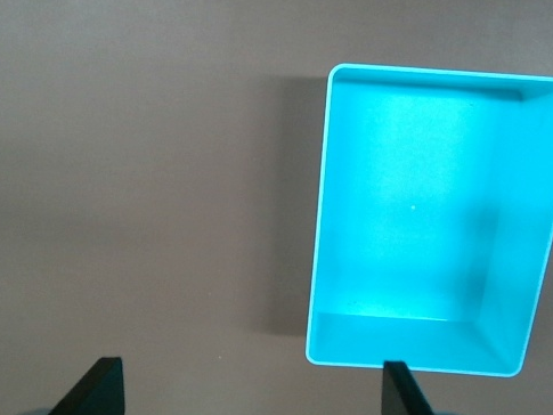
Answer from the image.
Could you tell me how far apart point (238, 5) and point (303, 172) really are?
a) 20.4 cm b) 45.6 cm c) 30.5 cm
a
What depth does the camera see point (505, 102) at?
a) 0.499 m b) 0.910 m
a
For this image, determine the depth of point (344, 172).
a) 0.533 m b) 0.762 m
a
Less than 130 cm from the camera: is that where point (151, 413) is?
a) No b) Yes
b
